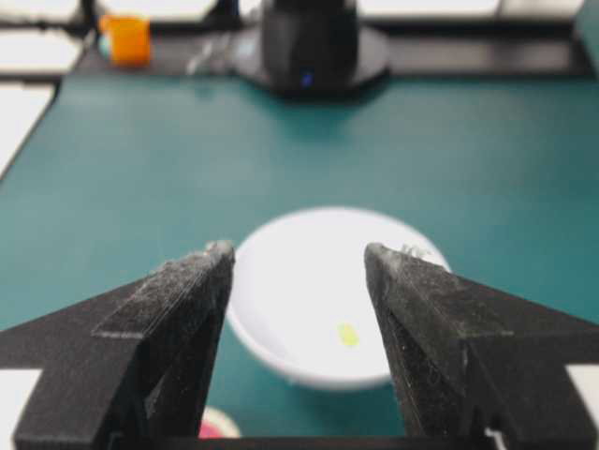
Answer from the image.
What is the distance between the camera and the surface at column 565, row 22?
approximately 90 cm

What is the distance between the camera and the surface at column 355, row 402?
approximately 42 cm

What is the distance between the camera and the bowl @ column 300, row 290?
approximately 47 cm

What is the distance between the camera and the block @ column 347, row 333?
approximately 45 cm

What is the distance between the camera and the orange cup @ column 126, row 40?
approximately 80 cm

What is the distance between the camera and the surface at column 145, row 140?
approximately 68 cm

